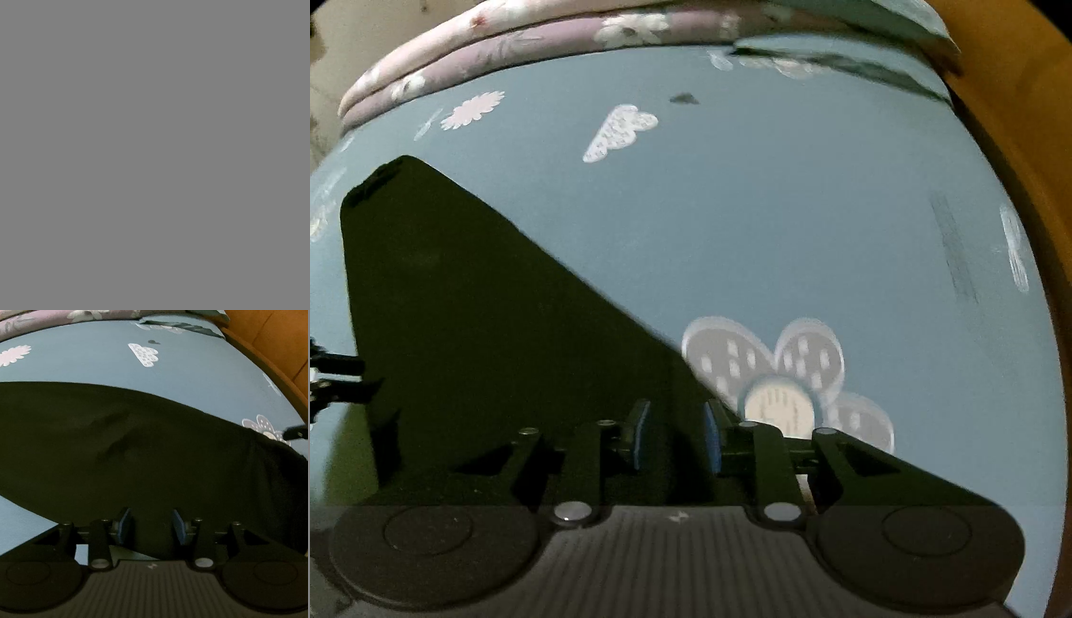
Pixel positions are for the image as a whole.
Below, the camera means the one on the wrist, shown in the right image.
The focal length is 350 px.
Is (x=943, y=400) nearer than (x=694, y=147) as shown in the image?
Yes

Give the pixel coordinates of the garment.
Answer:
(477, 333)

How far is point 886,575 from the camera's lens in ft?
0.120

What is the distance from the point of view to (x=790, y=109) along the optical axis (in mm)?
352

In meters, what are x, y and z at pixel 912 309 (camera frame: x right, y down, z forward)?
(0.172, -0.014, 0.222)

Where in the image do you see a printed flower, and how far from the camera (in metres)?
(786, 380), 0.207 metres

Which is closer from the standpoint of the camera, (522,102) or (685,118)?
(685,118)

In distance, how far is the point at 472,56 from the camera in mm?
509

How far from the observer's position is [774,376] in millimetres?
209

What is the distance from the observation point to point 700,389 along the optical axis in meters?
0.195

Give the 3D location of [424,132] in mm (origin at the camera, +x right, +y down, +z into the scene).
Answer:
(-465, -354, 445)

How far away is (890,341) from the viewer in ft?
0.697

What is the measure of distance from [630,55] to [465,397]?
0.592 m

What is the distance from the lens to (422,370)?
202 millimetres

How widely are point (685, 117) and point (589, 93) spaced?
170 millimetres

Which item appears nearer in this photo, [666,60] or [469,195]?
[469,195]

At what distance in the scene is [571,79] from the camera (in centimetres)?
44.3

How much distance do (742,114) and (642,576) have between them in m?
0.422

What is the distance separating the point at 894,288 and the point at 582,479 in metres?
0.251
